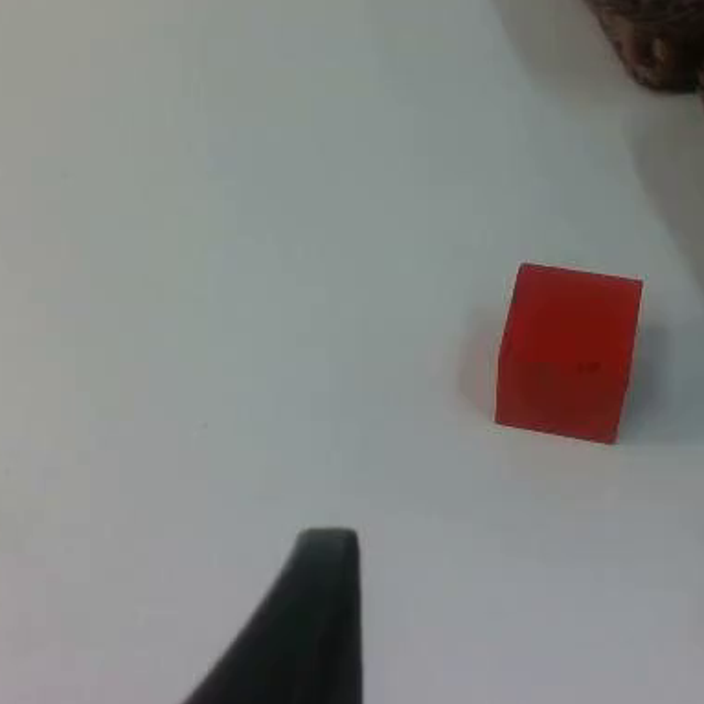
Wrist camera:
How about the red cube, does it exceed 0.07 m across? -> Nope
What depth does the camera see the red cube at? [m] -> Its depth is about 0.424 m.
